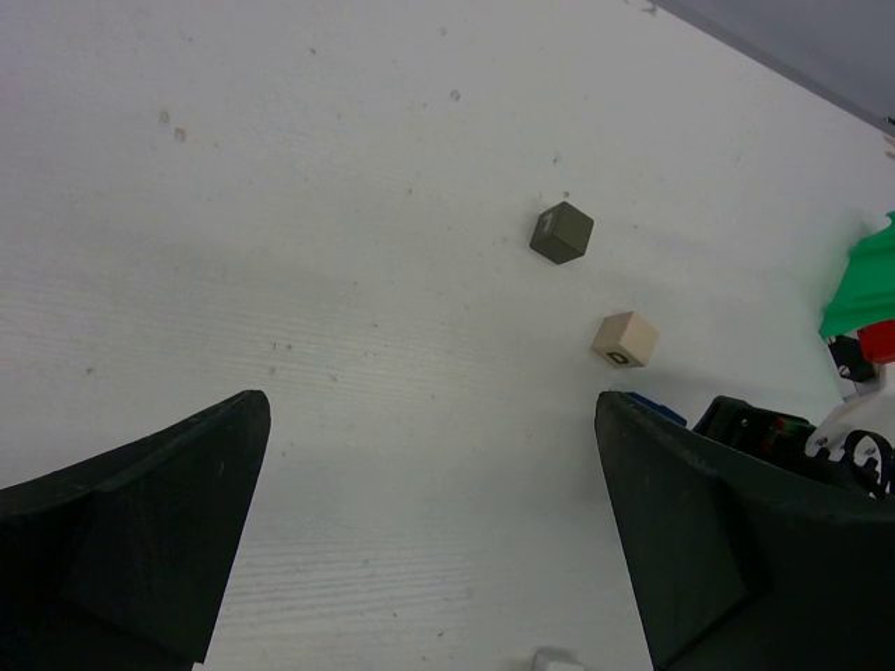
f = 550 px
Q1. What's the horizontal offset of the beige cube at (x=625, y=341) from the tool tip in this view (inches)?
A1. 5 right

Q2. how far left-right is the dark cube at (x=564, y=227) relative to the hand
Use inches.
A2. 3 right

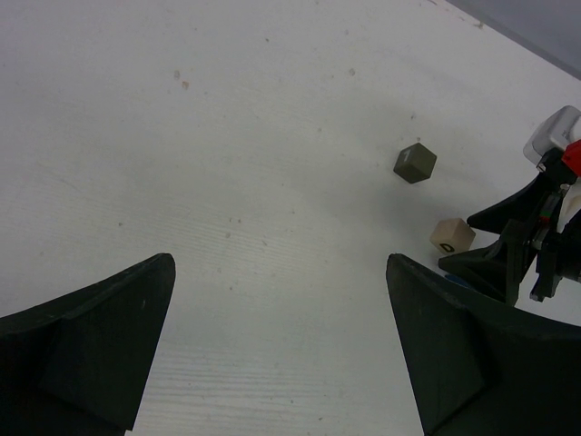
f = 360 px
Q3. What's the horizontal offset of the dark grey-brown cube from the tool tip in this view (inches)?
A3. 5 right

